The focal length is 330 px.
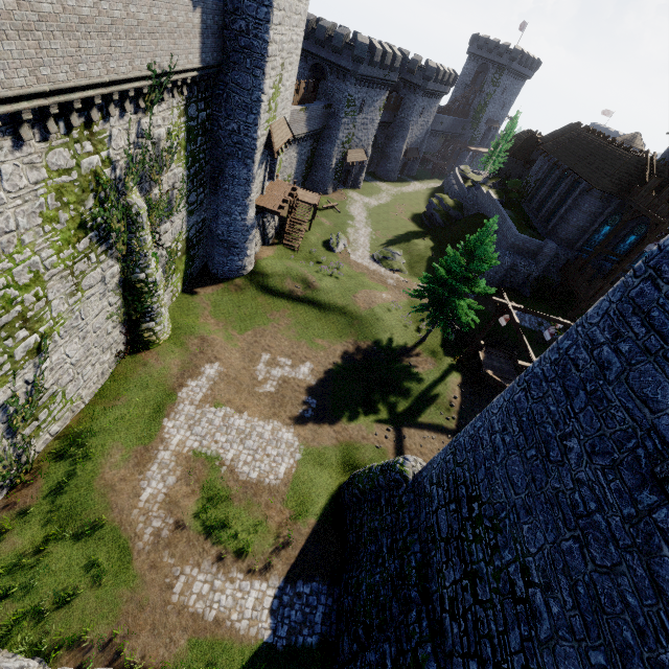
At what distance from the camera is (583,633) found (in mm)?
5637

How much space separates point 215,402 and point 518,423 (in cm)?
1563

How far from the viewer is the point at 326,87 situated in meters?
40.8

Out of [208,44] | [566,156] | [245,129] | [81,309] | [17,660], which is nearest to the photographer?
[17,660]

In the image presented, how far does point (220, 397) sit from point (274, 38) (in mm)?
20754

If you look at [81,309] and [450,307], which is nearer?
[81,309]

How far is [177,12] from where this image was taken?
13.9 m

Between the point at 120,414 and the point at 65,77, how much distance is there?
45.2ft

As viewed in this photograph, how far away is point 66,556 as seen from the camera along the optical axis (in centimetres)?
1241

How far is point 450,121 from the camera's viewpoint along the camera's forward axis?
68.4 m

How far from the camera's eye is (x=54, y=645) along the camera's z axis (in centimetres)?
1082

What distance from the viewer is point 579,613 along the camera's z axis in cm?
580

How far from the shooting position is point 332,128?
42250 mm

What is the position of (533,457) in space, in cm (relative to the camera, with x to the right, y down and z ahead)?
(464, 286, 779)

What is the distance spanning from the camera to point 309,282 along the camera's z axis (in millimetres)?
29516

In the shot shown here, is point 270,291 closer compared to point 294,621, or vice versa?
point 294,621

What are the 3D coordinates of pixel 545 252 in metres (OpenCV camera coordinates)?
(21.92, -8.54, 34.81)

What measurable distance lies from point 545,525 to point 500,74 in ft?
285

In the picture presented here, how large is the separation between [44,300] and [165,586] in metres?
11.5

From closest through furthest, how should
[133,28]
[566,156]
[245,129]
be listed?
[133,28] < [245,129] < [566,156]

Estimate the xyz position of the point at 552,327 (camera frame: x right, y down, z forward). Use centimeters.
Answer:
(1596, -50, 2450)

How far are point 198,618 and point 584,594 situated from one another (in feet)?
41.8

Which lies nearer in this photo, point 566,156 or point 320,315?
point 320,315
